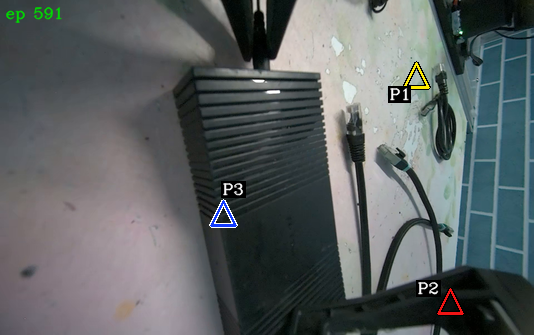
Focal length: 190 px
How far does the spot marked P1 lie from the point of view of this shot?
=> ~260 mm
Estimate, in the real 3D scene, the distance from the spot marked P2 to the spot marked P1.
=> ~288 mm
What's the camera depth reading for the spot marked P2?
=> ~68 mm
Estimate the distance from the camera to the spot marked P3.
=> ~67 mm
